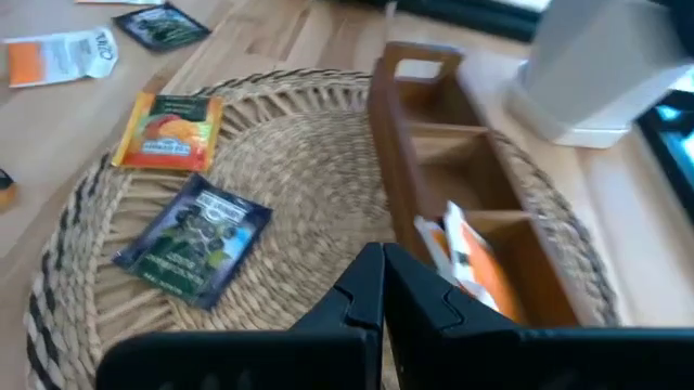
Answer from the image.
How wide is the dark purple-black sachet at (195, 241), so I know how far to open the claw?
[a] 62 mm [b] 147 mm [c] 226 mm [d] 95 mm
[a]
Distance of the yellow-orange sachet at (168, 129) from the lens?
[a] 262 mm [b] 117 mm [c] 176 mm [d] 392 mm
[a]
Estimate how far from the lens the dark purple-black sachet at (195, 241) is.
[a] 457 mm [b] 212 mm
[b]
